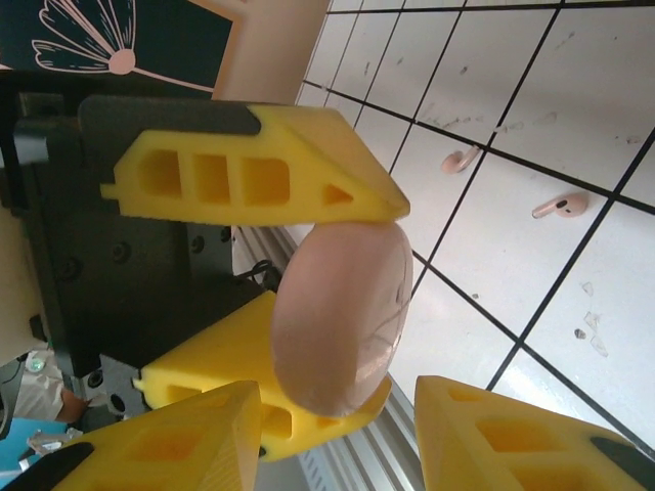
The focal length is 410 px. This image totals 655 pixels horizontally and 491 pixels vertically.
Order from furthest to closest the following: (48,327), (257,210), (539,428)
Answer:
(48,327), (257,210), (539,428)

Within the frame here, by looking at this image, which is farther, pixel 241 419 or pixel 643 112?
pixel 643 112

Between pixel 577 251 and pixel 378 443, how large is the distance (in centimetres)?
22.7

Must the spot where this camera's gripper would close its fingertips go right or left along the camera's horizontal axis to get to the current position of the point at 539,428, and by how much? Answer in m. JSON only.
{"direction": "right", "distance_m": 0.033}

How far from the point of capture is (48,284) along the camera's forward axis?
10.5cm

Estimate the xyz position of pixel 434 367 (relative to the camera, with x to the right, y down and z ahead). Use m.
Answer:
(0.082, 0.090, 0.307)

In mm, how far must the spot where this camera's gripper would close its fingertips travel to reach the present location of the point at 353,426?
17

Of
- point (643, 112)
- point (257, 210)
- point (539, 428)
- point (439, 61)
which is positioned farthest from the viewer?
point (439, 61)

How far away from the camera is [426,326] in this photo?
321mm

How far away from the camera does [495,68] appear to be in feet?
1.000

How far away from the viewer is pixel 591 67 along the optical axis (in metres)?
0.242

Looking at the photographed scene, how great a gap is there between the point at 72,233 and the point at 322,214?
2.67 inches

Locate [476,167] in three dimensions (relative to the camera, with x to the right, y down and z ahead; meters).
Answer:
(0.113, -0.062, 0.305)

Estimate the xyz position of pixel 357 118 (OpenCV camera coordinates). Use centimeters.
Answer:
(3.5, -15.2, 46.7)

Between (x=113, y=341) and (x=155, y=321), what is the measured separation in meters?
0.013

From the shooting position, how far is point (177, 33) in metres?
0.600

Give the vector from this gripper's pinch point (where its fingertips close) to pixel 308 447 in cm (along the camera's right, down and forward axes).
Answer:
(-0.7, 1.9, 1.5)

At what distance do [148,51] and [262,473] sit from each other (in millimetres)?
618

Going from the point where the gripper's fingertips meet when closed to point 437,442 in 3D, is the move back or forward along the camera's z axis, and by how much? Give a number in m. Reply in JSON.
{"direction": "back", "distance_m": 0.018}

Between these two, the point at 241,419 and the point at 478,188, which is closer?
the point at 241,419

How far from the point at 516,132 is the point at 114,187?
268 millimetres

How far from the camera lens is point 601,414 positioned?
0.207 metres

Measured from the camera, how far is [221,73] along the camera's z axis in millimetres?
644

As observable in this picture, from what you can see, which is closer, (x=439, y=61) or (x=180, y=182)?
(x=180, y=182)

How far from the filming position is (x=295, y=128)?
8.3 centimetres

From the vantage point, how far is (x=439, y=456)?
0.074 meters

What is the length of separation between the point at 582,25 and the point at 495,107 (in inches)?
2.71
